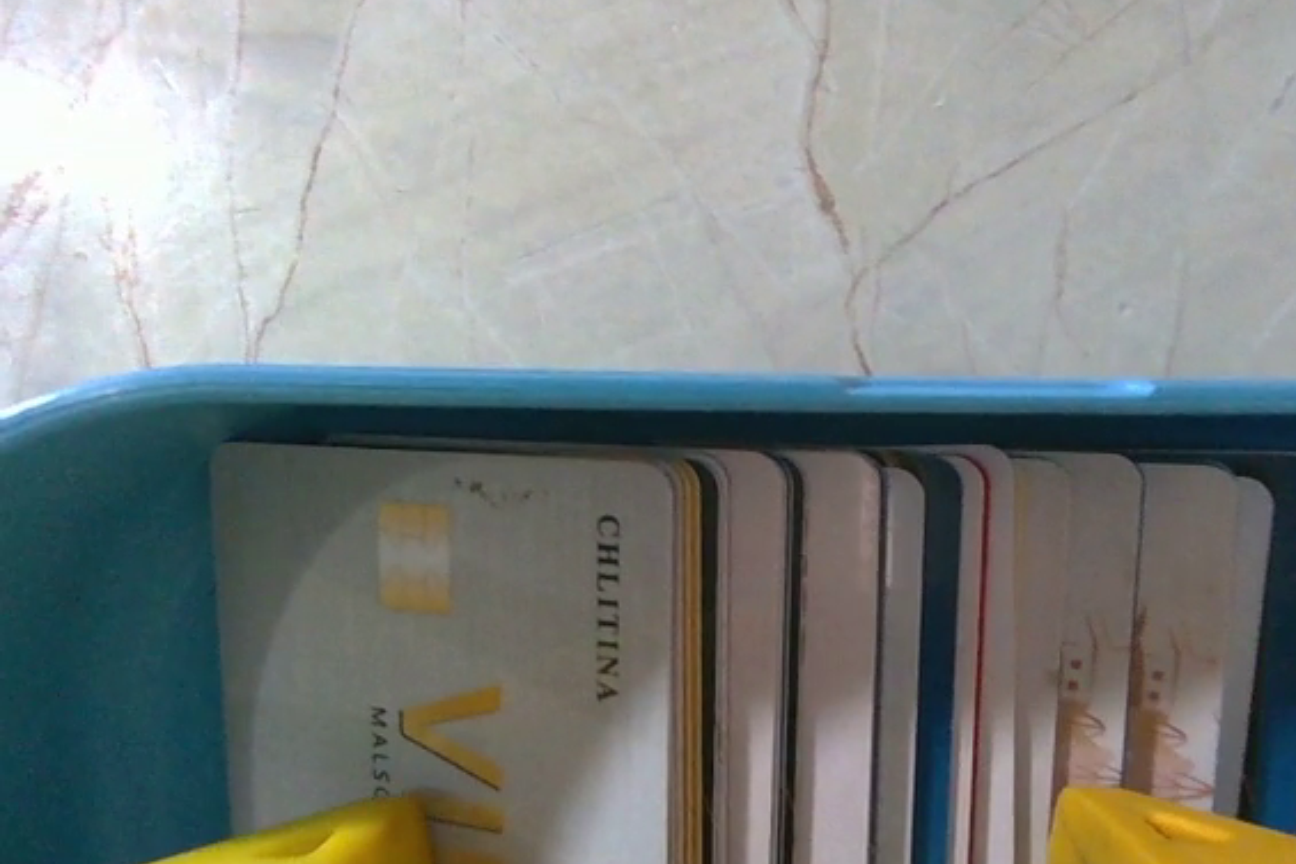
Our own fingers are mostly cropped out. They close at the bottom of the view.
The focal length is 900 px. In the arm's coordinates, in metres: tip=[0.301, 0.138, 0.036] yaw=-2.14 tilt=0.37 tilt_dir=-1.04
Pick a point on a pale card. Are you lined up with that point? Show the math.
Pale card: pixel (494, 619)
Going straight down, the gripper lands at: (738, 846)
Offset right in the image ≈ -0.023 m
Offset up in the image ≈ 0.025 m
Image right, in the arm's axes = (cos(yaw), sin(yaw)) = (cos(-2.14), sin(-2.14)) = (-0.539, -0.842)
Image up, in the arm's axes = (-sin(yaw), cos(yaw)) = (0.842, -0.539)
Move = offset right × image right + offset up × image up = -0.023 × (-0.539, -0.842) + 0.025 × (0.842, -0.539) = (0.033, 0.006) m
Target = tip + move = (0.301, 0.138) + (0.033, 0.006) = (0.334, 0.144) m
Distance to move = √(0.033² + 0.006²) = 0.034 m
Lined up (within 0.02 m)? 0.034 ≥ 0.02, so no
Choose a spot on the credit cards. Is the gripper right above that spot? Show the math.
Credit cards: pixel (875, 734)
Going straight down, the gripper lands at: (738, 846)
Offset right in the image ≈ 0.014 m
Offset up in the image ≈ 0.012 m
Image right, in the arm's axes = (cos(yaw), sin(yaw)) = (cos(-2.14), sin(-2.14)) = (-0.539, -0.842)
Image up, in the arm's axes = (-sin(yaw), cos(yaw)) = (0.842, -0.539)
Move = offset right × image right + offset up × image up = 0.014 × (-0.539, -0.842) + 0.012 × (0.842, -0.539) = (0.003, -0.018) m
Target = tip + move = (0.301, 0.138) + (0.003, -0.018) = (0.304, 0.120) m
Distance to move = √(0.003² + (-0.018)²) = 0.018 m
Lined up (within 0.02 m)? 0.018 < 0.02, so yes
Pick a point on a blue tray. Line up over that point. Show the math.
Blue tray: pixel (92, 642)
Going straight down, the gripper lands at: (738, 846)
Offset right in the image ≈ -0.064 m
Offset up in the image ≈ 0.023 m
Image right, in the arm's axes = (cos(yaw), sin(yaw)) = (cos(-2.14), sin(-2.14)) = (-0.539, -0.842)
Image up, in the arm's axes = (-sin(yaw), cos(yaw)) = (0.842, -0.539)
Move = offset right × image right + offset up × image up = -0.064 × (-0.539, -0.842) + 0.023 × (0.842, -0.539) = (0.054, 0.041) m
Target = tip + move = (0.301, 0.138) + (0.054, 0.041) = (0.355, 0.179) m
Distance to move = √(0.054² + 0.041²) = 0.068 m
Already lined up (within 0.02 m)? 0.068 ≥ 0.02, so no
